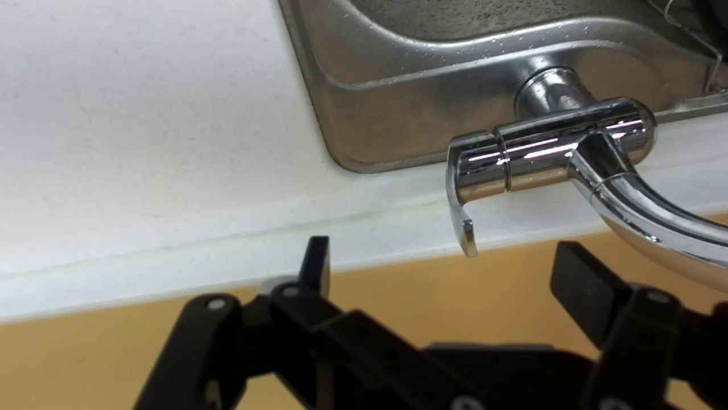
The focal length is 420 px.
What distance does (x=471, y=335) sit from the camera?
1.133 feet

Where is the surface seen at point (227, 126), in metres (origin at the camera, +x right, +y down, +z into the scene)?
(-0.109, -0.063, 0.328)

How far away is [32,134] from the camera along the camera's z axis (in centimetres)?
32.4

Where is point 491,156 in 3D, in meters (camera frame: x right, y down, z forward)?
(0.086, -0.034, 0.286)

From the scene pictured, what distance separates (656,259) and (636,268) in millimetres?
144

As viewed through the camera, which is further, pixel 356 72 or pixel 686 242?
pixel 356 72

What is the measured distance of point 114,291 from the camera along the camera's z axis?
0.42m

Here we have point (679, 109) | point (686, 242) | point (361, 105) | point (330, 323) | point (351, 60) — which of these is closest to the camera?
point (330, 323)

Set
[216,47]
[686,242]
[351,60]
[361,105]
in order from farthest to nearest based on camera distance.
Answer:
[361,105] > [351,60] > [216,47] > [686,242]

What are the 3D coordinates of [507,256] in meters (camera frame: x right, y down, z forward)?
(0.126, 0.044, 0.375)

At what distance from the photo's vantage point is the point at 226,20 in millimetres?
268

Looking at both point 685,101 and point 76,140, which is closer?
point 76,140

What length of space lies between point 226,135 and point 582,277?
0.28m

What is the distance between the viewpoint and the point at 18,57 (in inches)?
10.96

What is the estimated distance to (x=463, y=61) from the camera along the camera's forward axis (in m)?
0.32

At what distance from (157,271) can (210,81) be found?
8.93 inches

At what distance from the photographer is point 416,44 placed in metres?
0.31

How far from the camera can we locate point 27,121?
1.034ft

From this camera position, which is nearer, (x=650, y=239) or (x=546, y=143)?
(x=650, y=239)

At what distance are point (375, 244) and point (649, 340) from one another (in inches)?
12.28

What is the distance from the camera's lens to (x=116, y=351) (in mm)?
390

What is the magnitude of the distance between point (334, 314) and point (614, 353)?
0.06 m

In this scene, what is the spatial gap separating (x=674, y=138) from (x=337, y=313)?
0.41 metres
